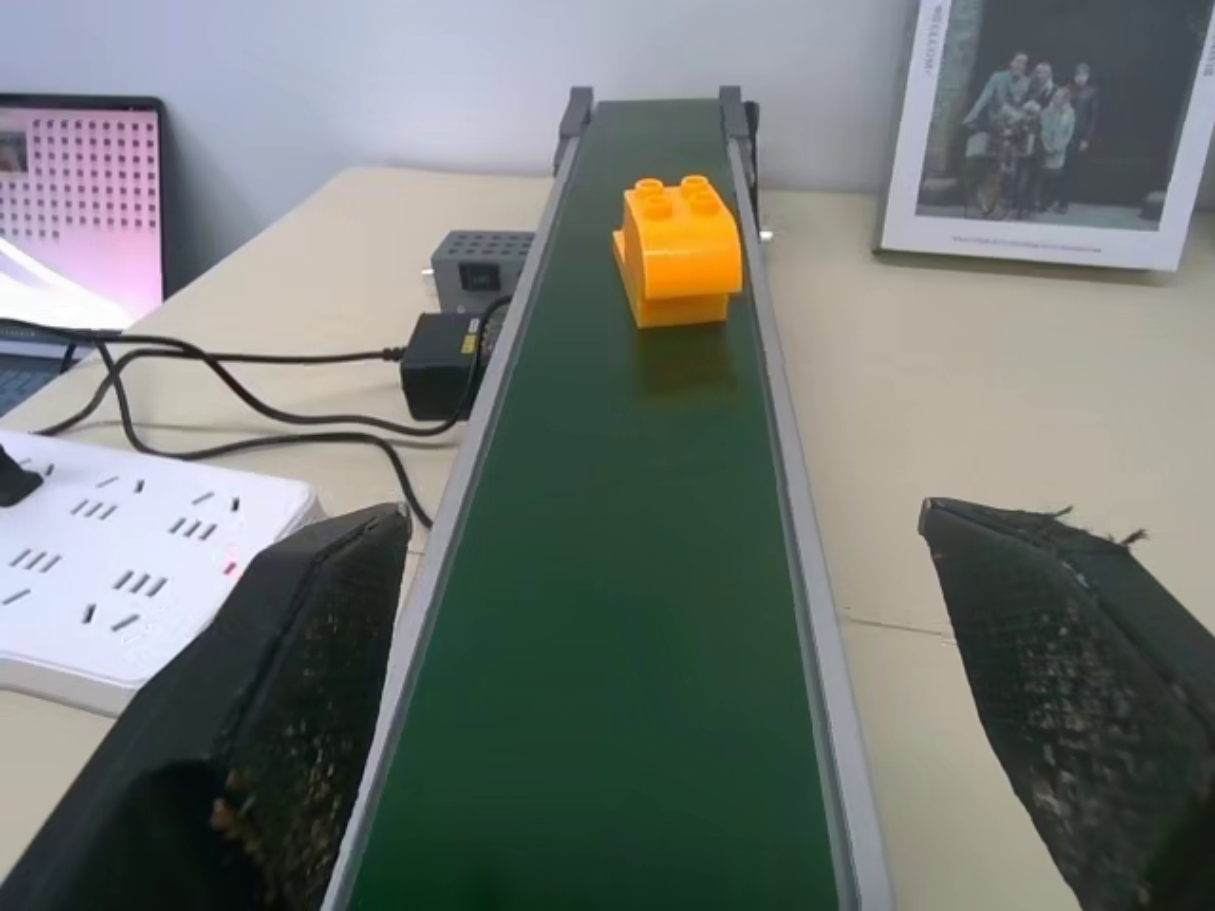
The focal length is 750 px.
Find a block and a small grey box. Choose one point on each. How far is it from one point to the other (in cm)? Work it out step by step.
Block: pixel (678, 249), depth ≈ 25.8 cm
Small grey box: pixel (473, 257), depth ≈ 43.0 cm
Offset in the image plane ≈ 11.0 cm
Depth offset = 43.0 − 25.8 = 17.2 cm
Straight-line distance = √(offset in the image plane² + depth offset²) = √(11.0² + 17.2²) = 20.4 cm
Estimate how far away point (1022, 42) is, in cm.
43.7
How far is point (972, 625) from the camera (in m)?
0.089
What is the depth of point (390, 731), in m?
0.154
